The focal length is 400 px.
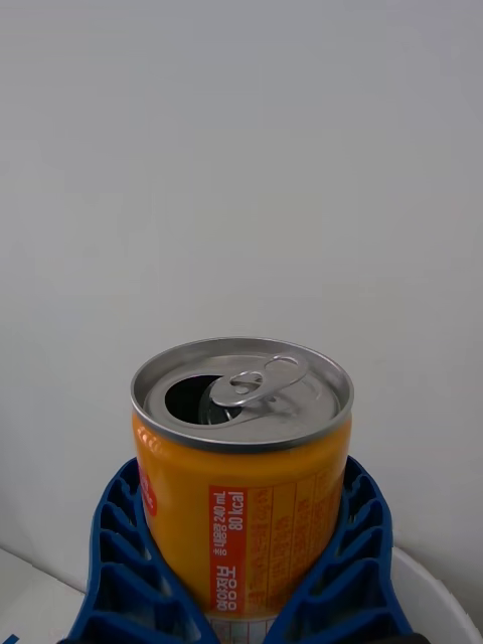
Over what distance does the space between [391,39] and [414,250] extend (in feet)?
0.31

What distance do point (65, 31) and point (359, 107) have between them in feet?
0.68

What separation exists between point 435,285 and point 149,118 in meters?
0.20

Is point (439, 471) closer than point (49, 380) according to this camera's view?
Yes

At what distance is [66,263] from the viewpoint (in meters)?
0.34

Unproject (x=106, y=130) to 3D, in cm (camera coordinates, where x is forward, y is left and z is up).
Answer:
(27.1, 9.3, 13.3)

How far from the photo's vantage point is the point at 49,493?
0.52 metres

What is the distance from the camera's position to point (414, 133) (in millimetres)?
181

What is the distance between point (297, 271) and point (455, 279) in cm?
8.3

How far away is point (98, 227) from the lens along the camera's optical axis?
307 mm

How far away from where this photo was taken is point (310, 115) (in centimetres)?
20.2

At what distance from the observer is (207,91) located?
226 mm

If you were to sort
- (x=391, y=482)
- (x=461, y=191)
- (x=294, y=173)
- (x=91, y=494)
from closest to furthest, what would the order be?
(x=461, y=191) < (x=294, y=173) < (x=391, y=482) < (x=91, y=494)

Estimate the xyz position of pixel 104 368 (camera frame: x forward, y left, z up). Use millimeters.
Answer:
(362, 125, -42)

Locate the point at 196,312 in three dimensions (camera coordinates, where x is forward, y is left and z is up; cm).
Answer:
(28.4, 3.1, 0.7)

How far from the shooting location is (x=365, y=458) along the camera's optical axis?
0.813 feet

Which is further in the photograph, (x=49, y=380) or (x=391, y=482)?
(x=49, y=380)

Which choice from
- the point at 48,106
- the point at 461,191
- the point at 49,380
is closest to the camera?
the point at 461,191

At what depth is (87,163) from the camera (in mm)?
290

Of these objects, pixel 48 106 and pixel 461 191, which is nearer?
pixel 461 191

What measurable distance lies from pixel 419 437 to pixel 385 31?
0.675 ft

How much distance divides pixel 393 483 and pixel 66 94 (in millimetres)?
343

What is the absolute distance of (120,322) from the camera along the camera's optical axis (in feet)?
1.08
